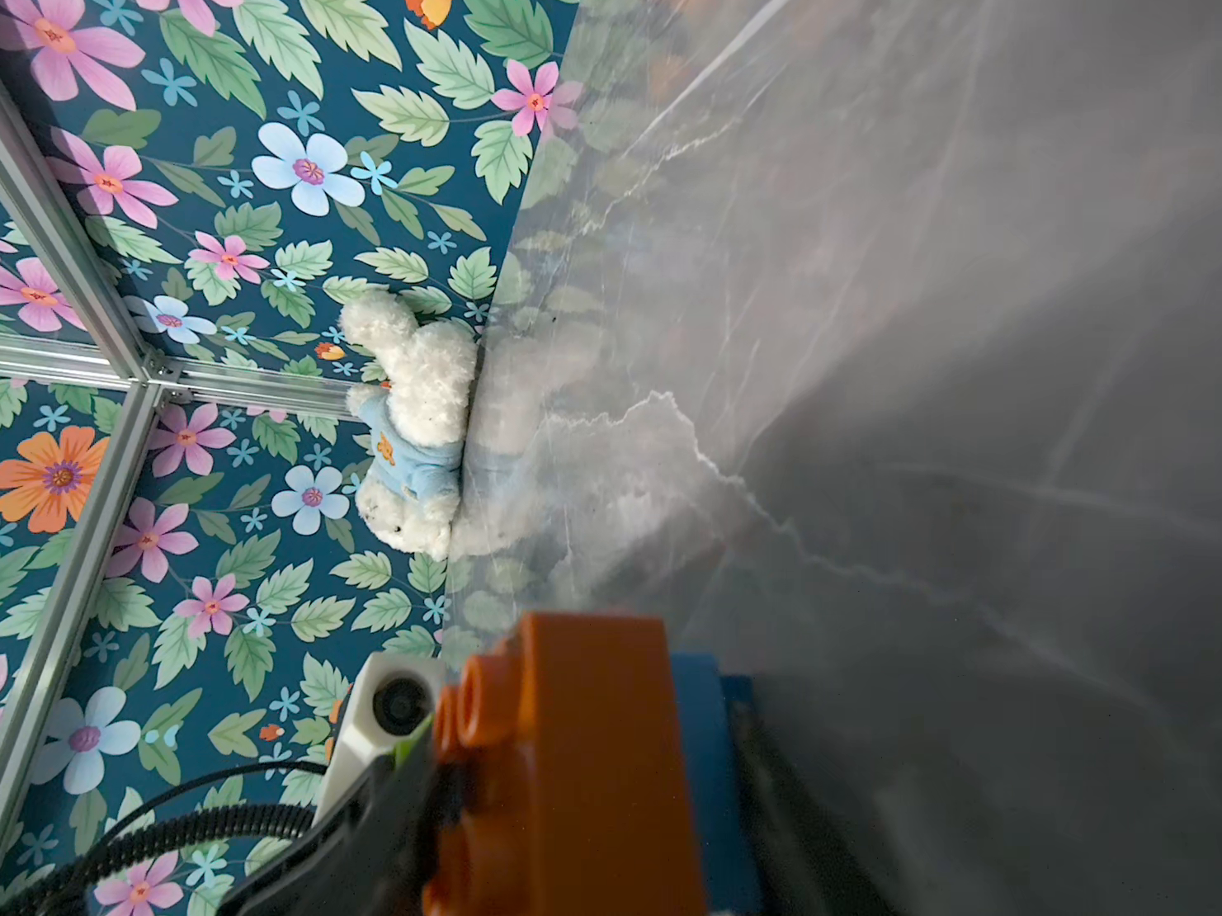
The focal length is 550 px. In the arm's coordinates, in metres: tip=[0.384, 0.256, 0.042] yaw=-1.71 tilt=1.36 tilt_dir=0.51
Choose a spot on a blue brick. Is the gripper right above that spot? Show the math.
Blue brick: pixel (707, 748)
Where the gripper would land: (751, 731)
Gap right in the picture ≈ 0.017 m, ignoring height (the point only appears left of the landing spot because of the viewpoint)
Gap up in the picture ≈ -0.001 m
Picture right, in the arm's axes = (cos(yaw), sin(yaw)) = (cos(-1.71), sin(-1.71)) = (-0.139, -0.990)
Picture up, in the arm's axes = (-sin(yaw), cos(yaw)) = (0.990, -0.139)
Move = gap right × picture right + gap up × picture up = 0.017 × (-0.139, -0.990) + (-0.001) × (0.990, -0.139) = (-0.003, -0.017) m
New position = tip + move = (0.384, 0.256) + (-0.003, -0.017) = (0.381, 0.239) m
Distance to move = √((-0.003)² + (-0.017)²) = 0.017 m
Lined up (within 0.02 m)? 0.017 < 0.02, so yes
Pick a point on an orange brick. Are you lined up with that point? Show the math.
Orange brick: pixel (568, 773)
Where the gripper would land: (751, 731)
Gap right in the picture ≈ 0.030 m, ignoring height (the point only appears left of the landing spot because of the viewpoint)
Gap up in the picture ≈ -0.002 m
Picture right, in the arm's axes = (cos(yaw), sin(yaw)) = (cos(-1.71), sin(-1.71)) = (-0.139, -0.990)
Picture up, in the arm's axes = (-sin(yaw), cos(yaw)) = (0.990, -0.139)
Move = gap right × picture right + gap up × picture up = 0.030 × (-0.139, -0.990) + (-0.002) × (0.990, -0.139) = (-0.006, -0.029) m
New position = tip + move = (0.384, 0.256) + (-0.006, -0.029) = (0.378, 0.227) m
Distance to move = √((-0.006)² + (-0.029)²) = 0.030 m
Lined up (within 0.02 m)? 0.030 ≥ 0.02, so no
